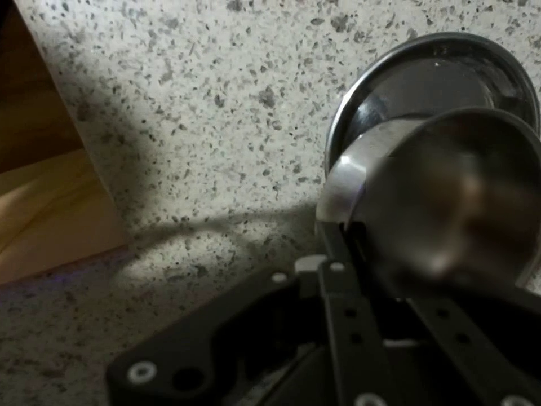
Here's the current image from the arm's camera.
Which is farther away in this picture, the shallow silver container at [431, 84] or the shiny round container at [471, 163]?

The shallow silver container lies farther out.

